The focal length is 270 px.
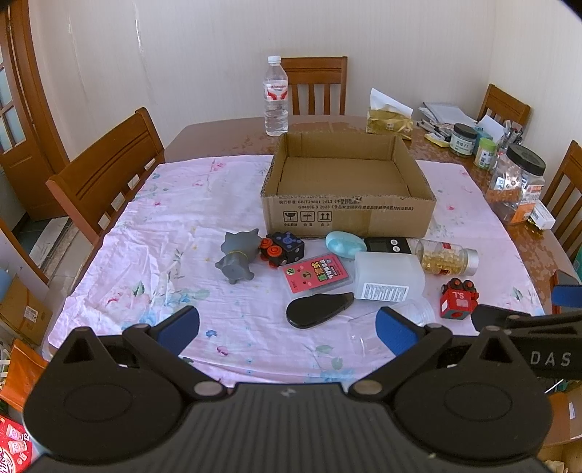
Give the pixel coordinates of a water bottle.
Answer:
(275, 102)

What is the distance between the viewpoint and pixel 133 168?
637mm

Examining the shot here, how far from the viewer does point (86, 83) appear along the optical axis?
1.130m

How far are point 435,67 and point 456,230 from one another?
4.350 ft

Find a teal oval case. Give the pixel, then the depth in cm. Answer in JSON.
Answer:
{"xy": [344, 244], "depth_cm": 36.0}

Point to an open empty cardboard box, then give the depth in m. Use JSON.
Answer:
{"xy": [349, 215], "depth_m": 0.373}

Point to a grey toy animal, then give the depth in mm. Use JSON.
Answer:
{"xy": [236, 257], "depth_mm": 334}

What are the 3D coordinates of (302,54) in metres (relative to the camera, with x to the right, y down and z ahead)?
(0.075, -0.985, 1.154)

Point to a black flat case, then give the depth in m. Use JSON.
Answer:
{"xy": [318, 309], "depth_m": 0.313}

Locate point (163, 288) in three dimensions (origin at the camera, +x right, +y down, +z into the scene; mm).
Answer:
(-176, 62, 350)

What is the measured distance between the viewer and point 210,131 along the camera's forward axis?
0.761 m

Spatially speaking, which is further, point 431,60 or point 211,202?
point 431,60

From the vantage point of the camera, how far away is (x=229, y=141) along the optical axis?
68.7 centimetres

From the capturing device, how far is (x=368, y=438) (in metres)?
0.042

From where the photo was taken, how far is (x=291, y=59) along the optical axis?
1144 millimetres

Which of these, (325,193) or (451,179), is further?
(451,179)

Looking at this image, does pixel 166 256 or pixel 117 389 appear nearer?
pixel 117 389

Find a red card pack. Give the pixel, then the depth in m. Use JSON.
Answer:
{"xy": [315, 273], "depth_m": 0.353}

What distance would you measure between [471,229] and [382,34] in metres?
1.250

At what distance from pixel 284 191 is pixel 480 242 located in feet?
1.188

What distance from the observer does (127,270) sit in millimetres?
377

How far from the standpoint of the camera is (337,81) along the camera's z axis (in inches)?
47.50

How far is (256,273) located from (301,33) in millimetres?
1318
